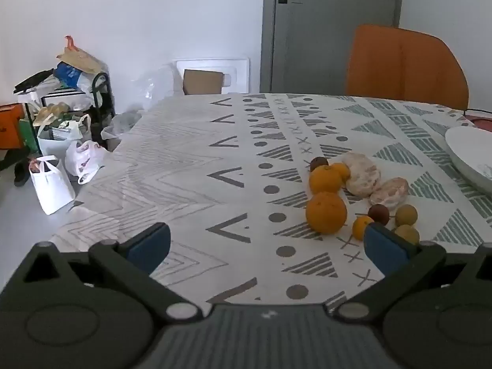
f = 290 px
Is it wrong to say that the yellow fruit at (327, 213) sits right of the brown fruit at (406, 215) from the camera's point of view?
yes

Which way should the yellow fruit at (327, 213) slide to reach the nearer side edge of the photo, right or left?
right

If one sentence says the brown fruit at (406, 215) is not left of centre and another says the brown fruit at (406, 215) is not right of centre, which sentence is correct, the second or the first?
the first

